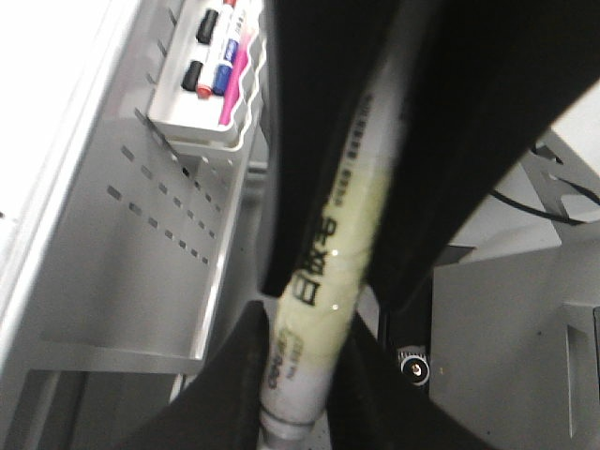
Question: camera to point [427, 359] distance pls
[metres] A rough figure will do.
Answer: Its depth is about 0.89 metres.

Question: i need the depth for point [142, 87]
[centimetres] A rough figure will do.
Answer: It's roughly 44 centimetres from the lens.

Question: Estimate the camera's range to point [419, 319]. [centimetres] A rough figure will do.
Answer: Roughly 93 centimetres from the viewpoint.

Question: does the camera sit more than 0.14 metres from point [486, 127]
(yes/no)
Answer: no

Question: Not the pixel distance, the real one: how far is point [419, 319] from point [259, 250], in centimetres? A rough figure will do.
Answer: It's about 90 centimetres.

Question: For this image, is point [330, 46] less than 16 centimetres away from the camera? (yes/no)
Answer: yes

